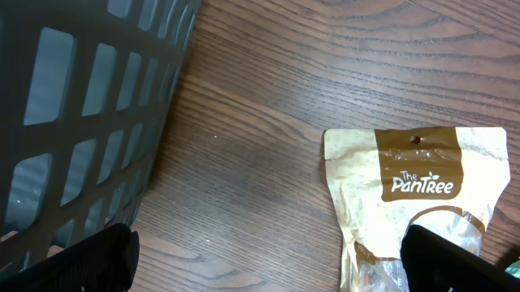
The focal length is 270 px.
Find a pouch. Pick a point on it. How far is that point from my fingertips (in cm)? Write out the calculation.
Where the fingertips would meet: at (258, 240), depth ≈ 9.5 cm
Pouch: at (418, 195), depth ≈ 22.2 cm
Ahead = object depth - fingertip depth = 22.2 - 9.5 = 12.7 cm
Right of the fingertips ≈ 13.4 cm
Down from the fingertips ≈ 0.7 cm
Total distance = sqrt(ahead^2 + right^2 + down^2) = sqrt(12.7^2 + 13.4^2 + 0.7^2) = 18.5 cm
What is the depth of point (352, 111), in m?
0.232
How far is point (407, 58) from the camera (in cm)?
22.1
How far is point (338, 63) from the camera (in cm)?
22.5
